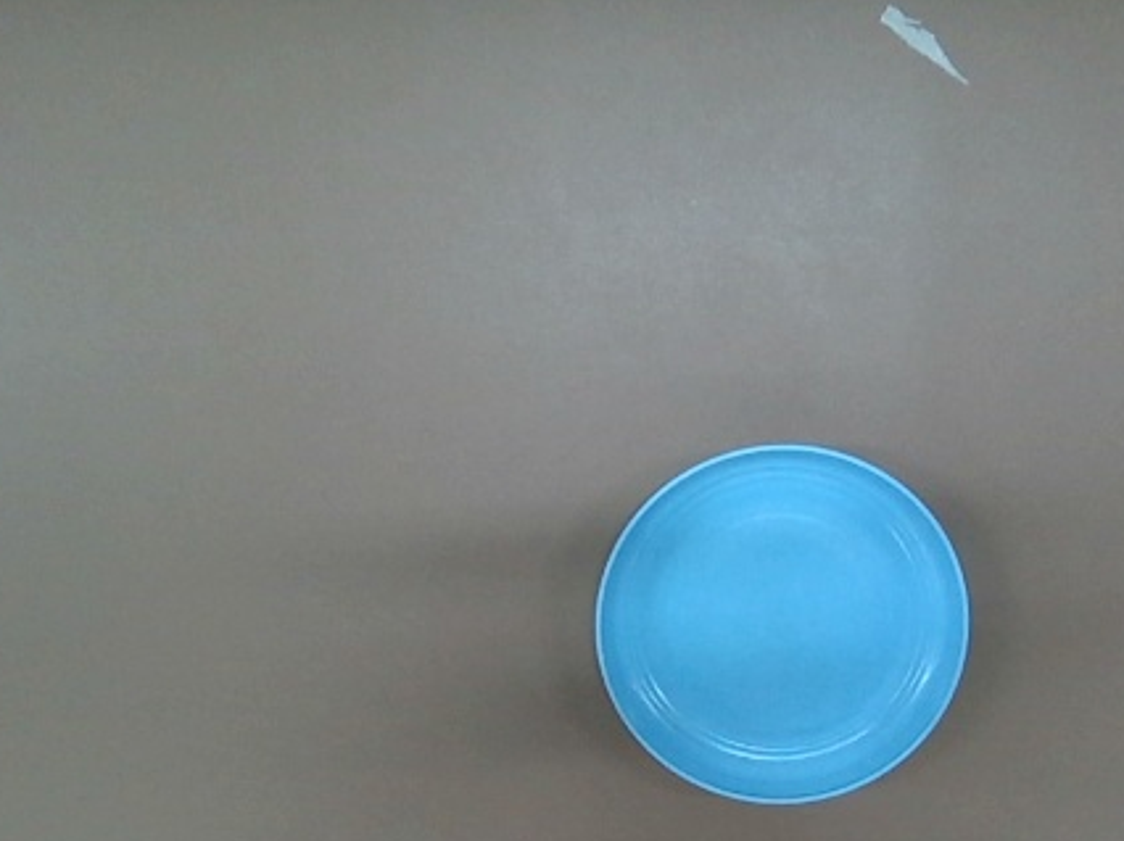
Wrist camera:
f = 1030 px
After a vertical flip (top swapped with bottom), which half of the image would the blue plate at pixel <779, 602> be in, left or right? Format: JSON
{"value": "right"}
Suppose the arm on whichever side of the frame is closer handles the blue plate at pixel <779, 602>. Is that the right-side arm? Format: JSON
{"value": "yes"}
